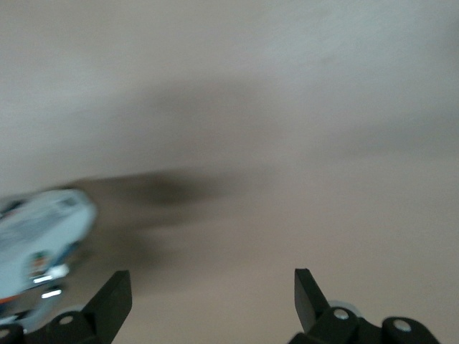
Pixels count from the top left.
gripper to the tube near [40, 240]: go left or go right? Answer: left
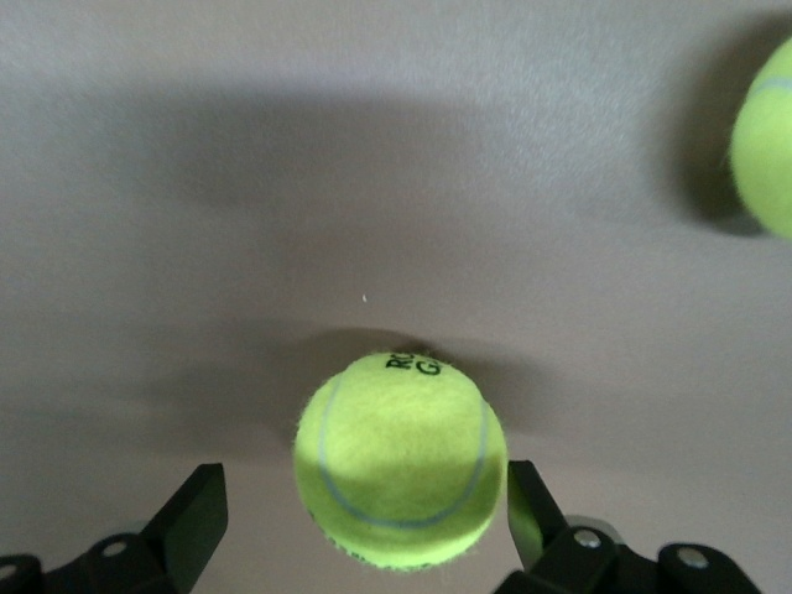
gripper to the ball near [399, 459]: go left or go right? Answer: right
